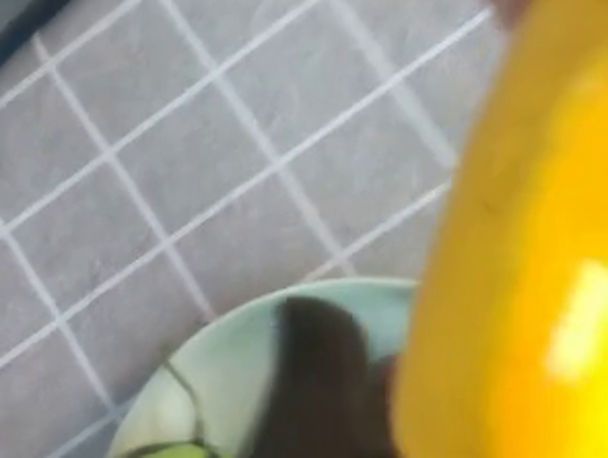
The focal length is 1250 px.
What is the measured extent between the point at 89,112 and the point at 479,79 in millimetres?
139

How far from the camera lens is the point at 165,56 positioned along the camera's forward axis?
0.447 metres

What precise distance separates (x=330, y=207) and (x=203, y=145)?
0.051 metres

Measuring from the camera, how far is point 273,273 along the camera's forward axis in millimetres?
438

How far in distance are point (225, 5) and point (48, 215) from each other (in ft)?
0.331

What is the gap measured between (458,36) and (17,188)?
0.552 feet

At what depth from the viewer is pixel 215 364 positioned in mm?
435

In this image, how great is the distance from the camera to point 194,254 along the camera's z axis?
1.454ft

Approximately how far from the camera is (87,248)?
0.450m

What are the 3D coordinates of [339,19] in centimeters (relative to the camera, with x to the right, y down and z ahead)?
(1.2, -7.3, 43.5)

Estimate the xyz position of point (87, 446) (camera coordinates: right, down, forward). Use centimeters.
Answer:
(-7.7, 7.8, 44.8)

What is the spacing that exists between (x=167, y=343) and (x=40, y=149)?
8.6cm

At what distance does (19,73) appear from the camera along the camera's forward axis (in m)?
0.460

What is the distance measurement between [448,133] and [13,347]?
0.174m

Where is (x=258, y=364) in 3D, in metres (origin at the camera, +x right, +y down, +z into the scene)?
(-0.016, 0.046, 0.429)

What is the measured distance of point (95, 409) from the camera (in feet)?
1.469

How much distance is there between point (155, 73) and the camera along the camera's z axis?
17.60 inches

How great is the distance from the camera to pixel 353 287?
43.1 centimetres
